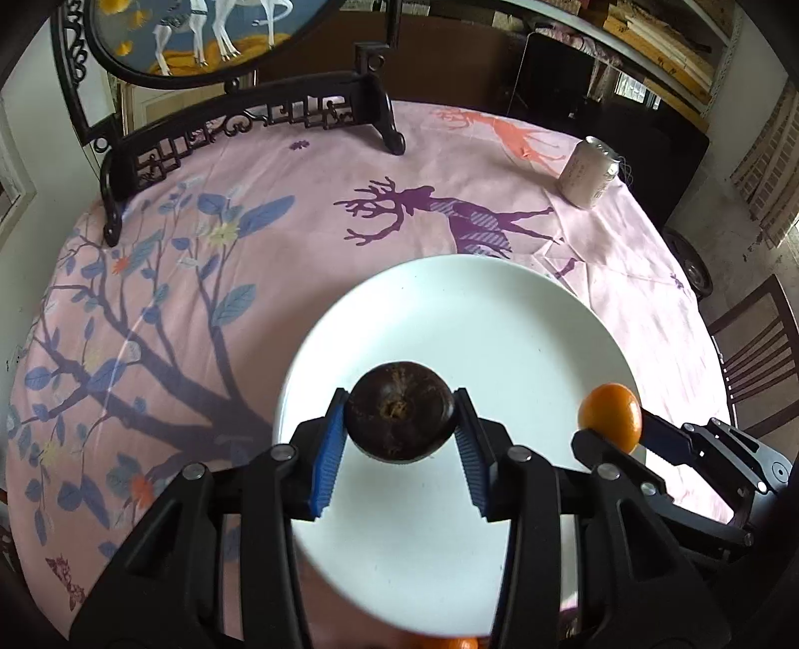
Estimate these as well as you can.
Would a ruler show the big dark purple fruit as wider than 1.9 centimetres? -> yes
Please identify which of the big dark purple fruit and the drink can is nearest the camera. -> the big dark purple fruit
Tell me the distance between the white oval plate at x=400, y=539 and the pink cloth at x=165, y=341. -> 22.4 centimetres
